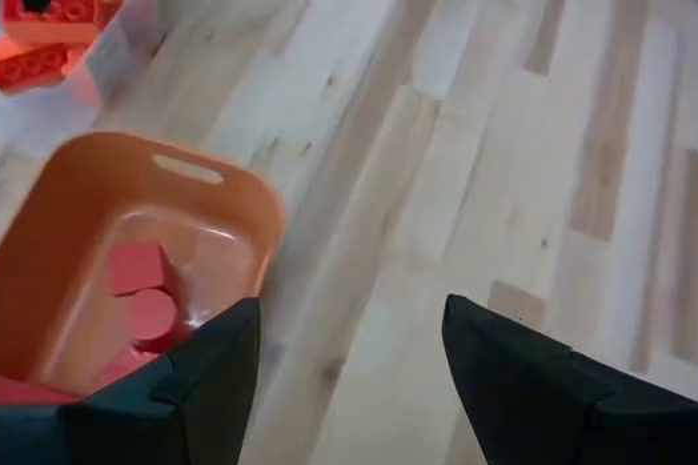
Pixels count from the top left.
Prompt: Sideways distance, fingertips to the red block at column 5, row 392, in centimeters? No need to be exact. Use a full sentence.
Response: For the fingers to line up with the red block at column 5, row 392, the hand should shift 19 cm left.

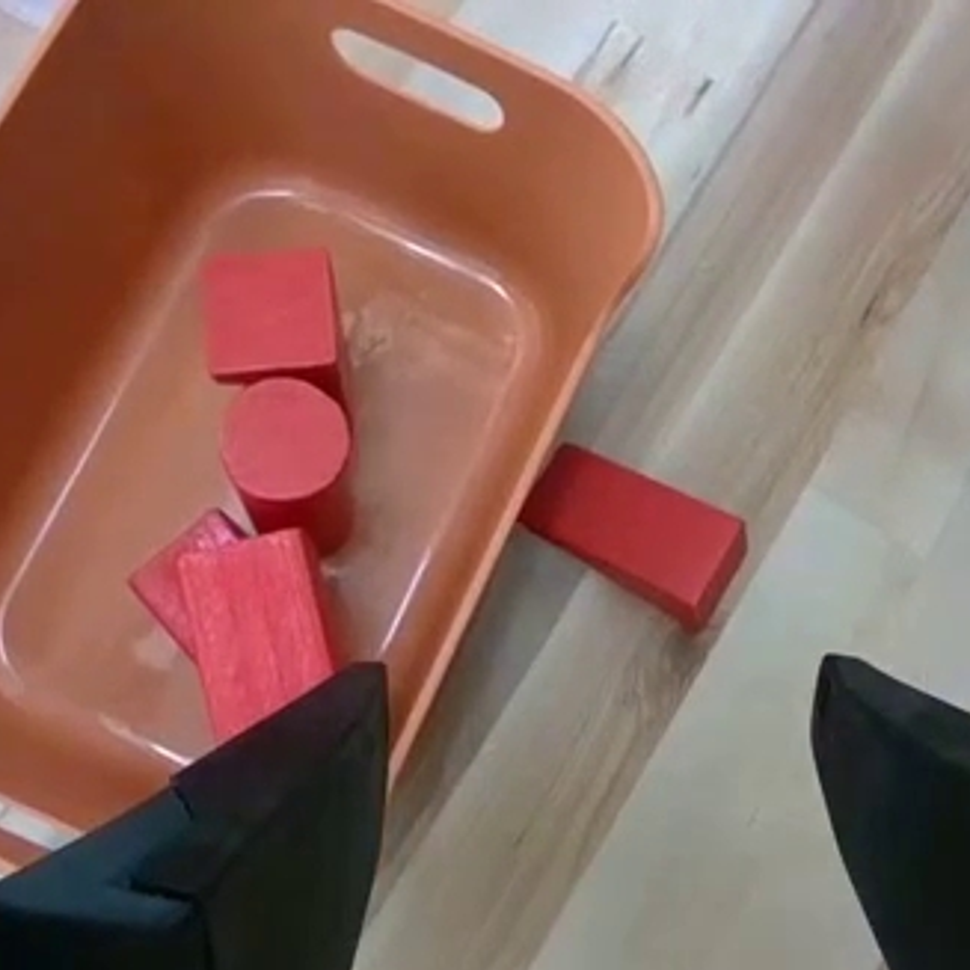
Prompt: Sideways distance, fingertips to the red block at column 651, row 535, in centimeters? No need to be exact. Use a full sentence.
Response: For the fingers to line up with the red block at column 651, row 535, the hand should shift 3 cm right.

